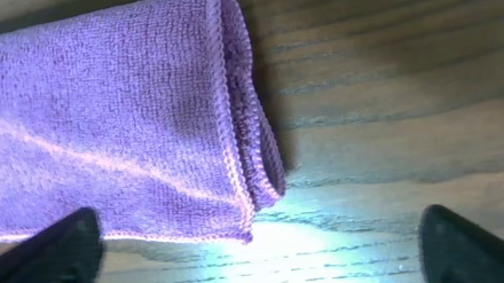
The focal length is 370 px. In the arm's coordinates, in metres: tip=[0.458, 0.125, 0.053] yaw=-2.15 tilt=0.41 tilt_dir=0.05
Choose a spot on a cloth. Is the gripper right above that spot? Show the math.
Cloth: pixel (89, 110)
Where the gripper would land: (292, 169)
Offset right in the image ≈ -0.075 m
Offset up in the image ≈ 0.025 m
Image right, in the arm's axes = (cos(yaw), sin(yaw)) = (cos(-2.15), sin(-2.15)) = (-0.547, -0.837)
Image up, in the arm's axes = (-sin(yaw), cos(yaw)) = (0.837, -0.547)
Move = offset right × image right + offset up × image up = -0.075 × (-0.547, -0.837) + 0.025 × (0.837, -0.547) = (0.062, 0.049) m
Goal = tip + move = (0.458, 0.125) + (0.062, 0.049) = (0.520, 0.174) m
Distance to move = √(0.062² + 0.049²) = 0.079 m
Lined up (within 0.02 m)? 0.079 ≥ 0.02, so no
